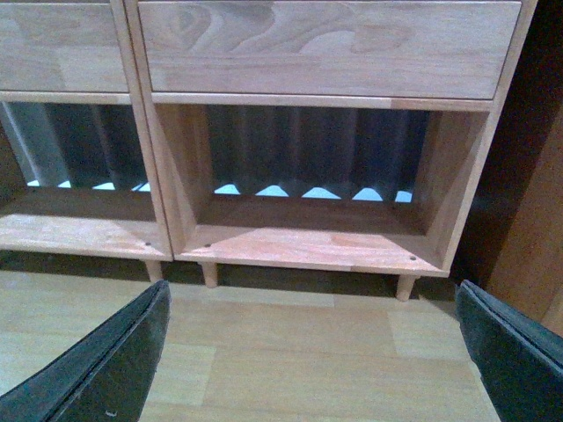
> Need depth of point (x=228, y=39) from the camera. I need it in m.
I'd say 0.523 m.
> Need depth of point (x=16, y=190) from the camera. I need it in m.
I'd say 0.996 m.
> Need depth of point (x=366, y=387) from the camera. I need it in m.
I'd say 0.659 m.
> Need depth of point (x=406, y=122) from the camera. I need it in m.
I'd say 0.864 m.
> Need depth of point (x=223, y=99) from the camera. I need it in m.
I'd say 0.573 m.
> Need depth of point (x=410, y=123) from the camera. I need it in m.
I'd say 0.864 m.
